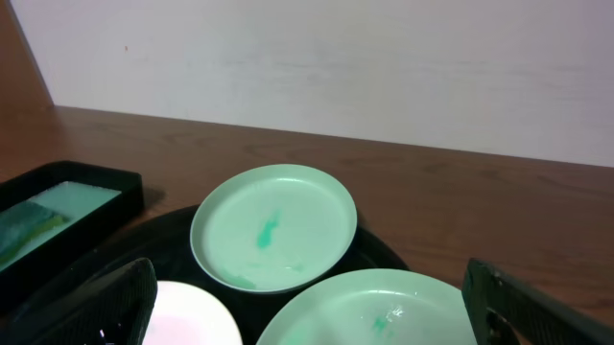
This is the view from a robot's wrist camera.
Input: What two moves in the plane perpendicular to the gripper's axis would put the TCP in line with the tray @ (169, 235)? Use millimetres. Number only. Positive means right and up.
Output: [-161, -150]
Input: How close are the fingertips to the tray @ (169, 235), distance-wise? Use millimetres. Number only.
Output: 318
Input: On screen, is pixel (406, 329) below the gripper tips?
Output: yes
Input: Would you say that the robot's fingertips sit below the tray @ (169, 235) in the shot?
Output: yes
